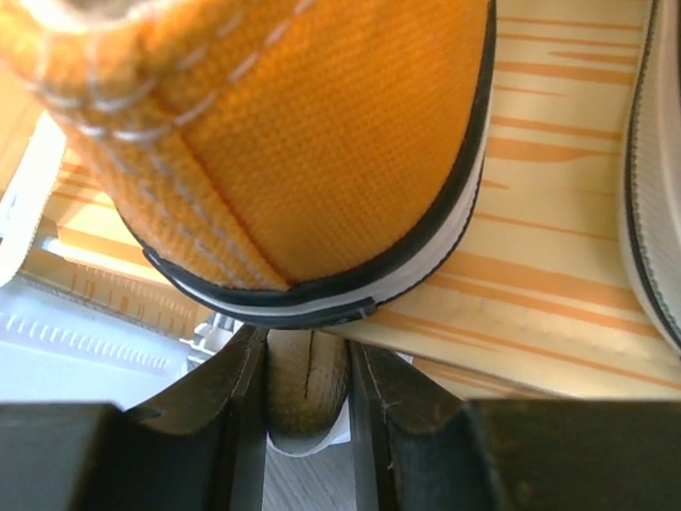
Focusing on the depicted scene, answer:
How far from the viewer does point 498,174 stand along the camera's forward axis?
96mm

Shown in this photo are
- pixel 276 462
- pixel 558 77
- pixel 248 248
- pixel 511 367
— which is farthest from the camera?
pixel 276 462

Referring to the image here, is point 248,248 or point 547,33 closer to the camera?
point 248,248

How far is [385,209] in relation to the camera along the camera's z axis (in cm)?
5.8

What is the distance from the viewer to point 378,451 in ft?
0.219

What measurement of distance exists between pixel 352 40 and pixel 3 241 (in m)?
0.104

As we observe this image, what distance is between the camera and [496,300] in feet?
0.283

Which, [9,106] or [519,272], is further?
[9,106]

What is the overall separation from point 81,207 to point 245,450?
0.233 ft

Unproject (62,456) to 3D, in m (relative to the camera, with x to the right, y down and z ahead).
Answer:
(-0.019, 0.013, 0.031)

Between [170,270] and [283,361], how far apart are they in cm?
5.0

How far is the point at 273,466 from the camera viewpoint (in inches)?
9.00

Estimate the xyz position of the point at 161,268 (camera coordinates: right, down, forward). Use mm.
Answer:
(-26, 2, 68)

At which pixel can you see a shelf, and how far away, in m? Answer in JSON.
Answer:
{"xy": [544, 286], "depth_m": 0.085}

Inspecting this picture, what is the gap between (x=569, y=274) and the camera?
8.5 centimetres

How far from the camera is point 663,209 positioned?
66 millimetres

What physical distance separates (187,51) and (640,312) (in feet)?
0.261

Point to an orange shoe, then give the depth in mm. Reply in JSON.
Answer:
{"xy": [323, 127], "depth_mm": 46}

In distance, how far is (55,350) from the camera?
0.142 meters
